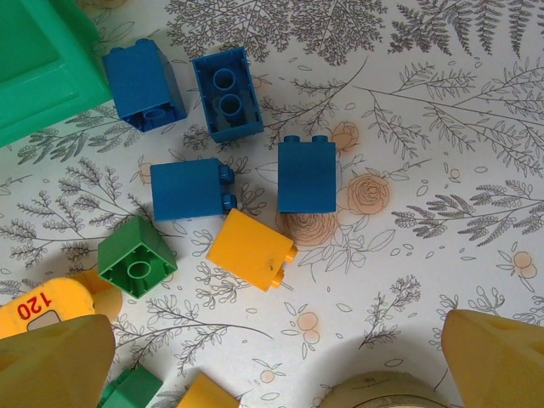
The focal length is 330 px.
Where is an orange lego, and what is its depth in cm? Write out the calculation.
Pixel: (248, 248)
Opposite edges: (219, 233), (281, 267)
Size in pixels = sqrt((281 - 219)**2 + (267 - 233)**2) = 71 px
Real size ~ 3.8 cm
Distance = focal length * real size / size in pixels = 330 * 3.8 / 71 = 17.7 cm
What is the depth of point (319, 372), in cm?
20.5
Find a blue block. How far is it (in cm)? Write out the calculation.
Pixel: (138, 70)
Opposite edges: (130, 47), (157, 126)
Size in pixels = sqrt((157 - 130)**2 + (126 - 47)**2) = 83 px
Real size ~ 4.8 cm
Distance = focal length * real size / size in pixels = 330 * 4.8 / 83 = 19.1 cm
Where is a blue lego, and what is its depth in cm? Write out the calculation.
Pixel: (307, 165)
Opposite edges: (306, 143), (306, 212)
Size in pixels = 212 - 143 = 69 px
Real size ~ 3.8 cm
Distance = focal length * real size / size in pixels = 330 * 3.8 / 69 = 18.2 cm
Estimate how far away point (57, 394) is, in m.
0.071
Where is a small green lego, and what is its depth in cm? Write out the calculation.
Pixel: (137, 258)
Opposite edges: (107, 280), (161, 238)
Size in pixels = sqrt((161 - 107)**2 + (280 - 238)**2) = 68 px
Real size ~ 3.8 cm
Distance = focal length * real size / size in pixels = 330 * 3.8 / 68 = 18.4 cm
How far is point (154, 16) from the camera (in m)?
0.222
